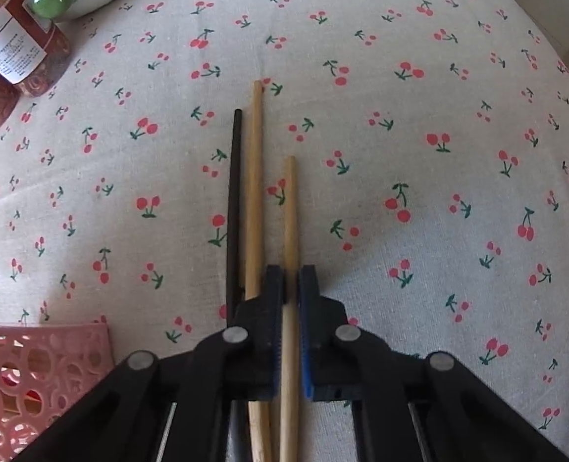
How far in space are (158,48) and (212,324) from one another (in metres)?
0.165

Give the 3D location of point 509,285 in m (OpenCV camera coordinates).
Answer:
(0.109, 0.030, 0.118)

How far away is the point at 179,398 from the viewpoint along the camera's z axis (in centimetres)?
6.0

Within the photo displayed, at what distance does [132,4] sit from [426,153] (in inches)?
9.29

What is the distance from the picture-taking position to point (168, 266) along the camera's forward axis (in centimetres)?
13.4

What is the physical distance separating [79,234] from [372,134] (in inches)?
6.39

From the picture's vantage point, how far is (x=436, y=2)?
0.484 ft

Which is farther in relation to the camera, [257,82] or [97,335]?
[257,82]

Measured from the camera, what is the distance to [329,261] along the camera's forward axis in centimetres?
12.9

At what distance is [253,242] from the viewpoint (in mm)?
131

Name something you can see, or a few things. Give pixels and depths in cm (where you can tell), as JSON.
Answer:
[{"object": "cherry-print table", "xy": [428, 186], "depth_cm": 13.0}, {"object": "shorter wooden chopstick", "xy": [289, 215], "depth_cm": 13.1}, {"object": "longer wooden chopstick", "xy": [255, 186], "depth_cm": 13.5}, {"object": "pink utensil holder", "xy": [17, 379]}]

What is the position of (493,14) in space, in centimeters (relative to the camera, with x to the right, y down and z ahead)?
(15.8, -15.8, 14.3)

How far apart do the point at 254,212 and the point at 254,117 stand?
0.048m

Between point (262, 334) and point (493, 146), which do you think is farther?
point (493, 146)

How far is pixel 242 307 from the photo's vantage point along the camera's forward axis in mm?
97

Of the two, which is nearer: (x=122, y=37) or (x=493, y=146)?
(x=493, y=146)

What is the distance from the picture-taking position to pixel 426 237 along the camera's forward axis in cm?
12.7

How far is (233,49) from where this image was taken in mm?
151
